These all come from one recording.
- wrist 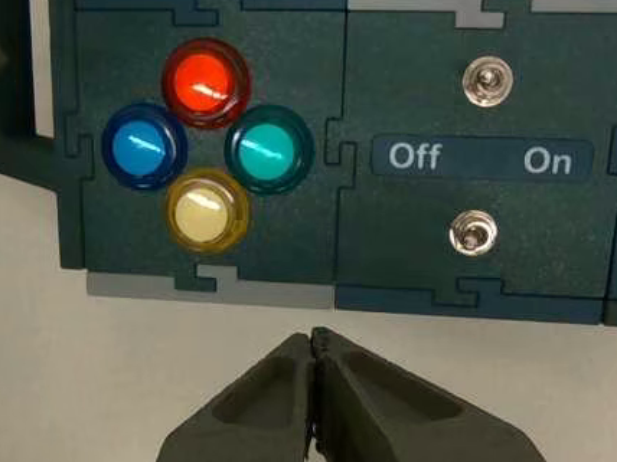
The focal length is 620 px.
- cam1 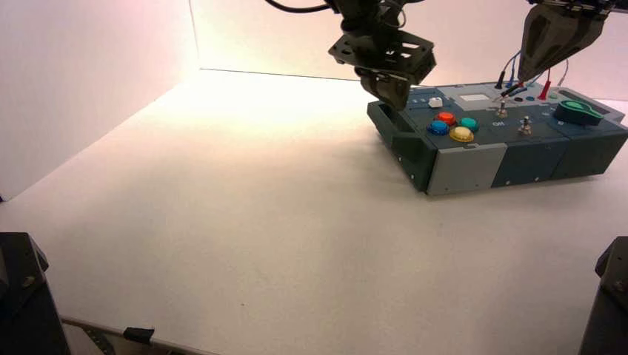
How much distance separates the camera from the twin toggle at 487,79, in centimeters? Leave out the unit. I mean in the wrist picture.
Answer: 22
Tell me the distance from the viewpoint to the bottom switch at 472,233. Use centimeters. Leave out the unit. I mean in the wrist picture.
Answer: 23
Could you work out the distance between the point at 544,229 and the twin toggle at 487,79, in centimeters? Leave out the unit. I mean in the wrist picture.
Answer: 6
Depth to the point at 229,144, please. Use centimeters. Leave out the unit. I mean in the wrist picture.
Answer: 22
